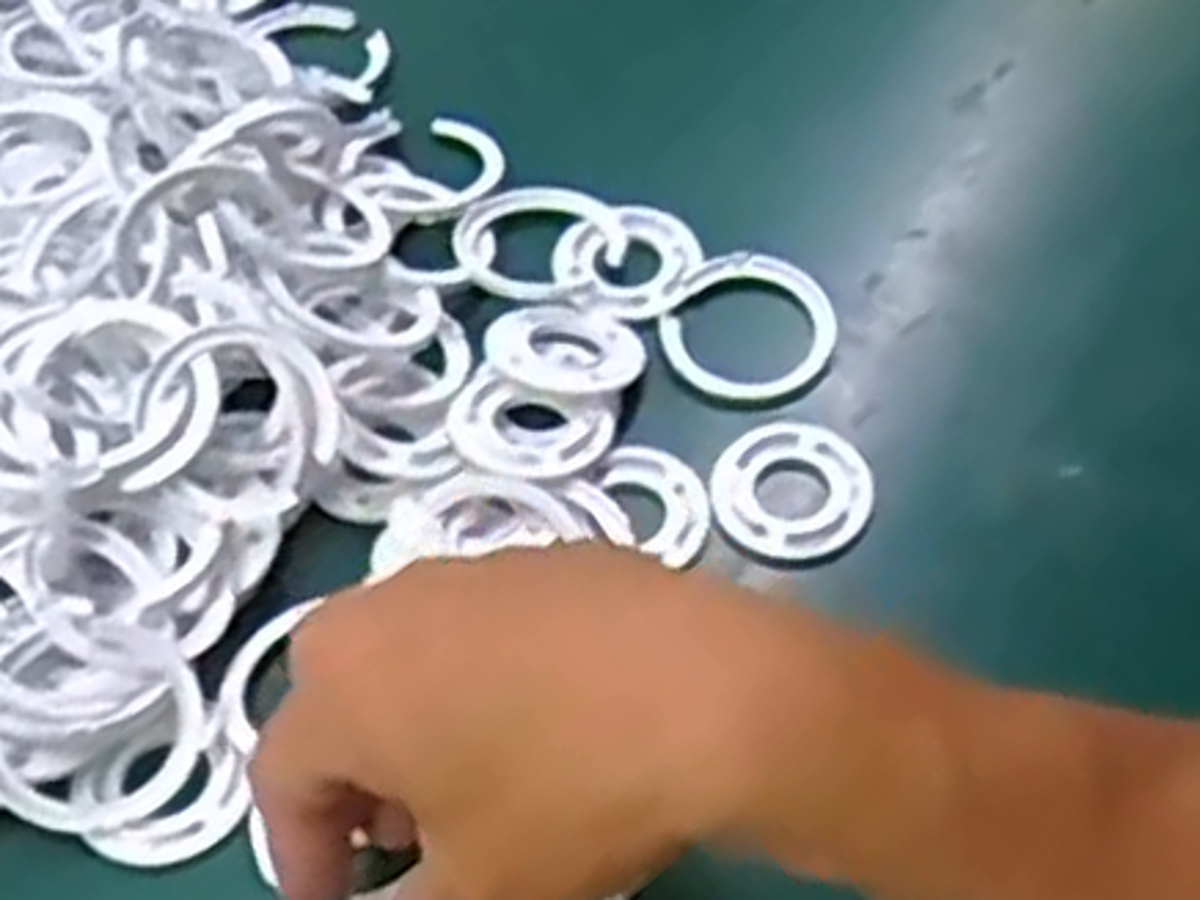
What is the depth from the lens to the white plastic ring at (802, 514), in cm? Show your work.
Opposite edges: (708, 493), (875, 493)
Physical size parallel to the image plane ≈ 4.6 cm
Apparent size = 875 − 708 = 167 px
Focal length ≈ 1710 px
Distance = focal length × physical size ÷ apparent size = 1710 × 4.6 ÷ 167 = 47.1 cm
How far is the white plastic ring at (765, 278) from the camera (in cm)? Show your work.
Opposite edges: (656, 329), (839, 329)
Physical size parallel to the image plane ≈ 5.4 cm
Apparent size = 839 − 656 = 183 px
Distance = focal length × physical size ÷ apparent size = 1710 × 5.4 ÷ 183 = 50.5 cm
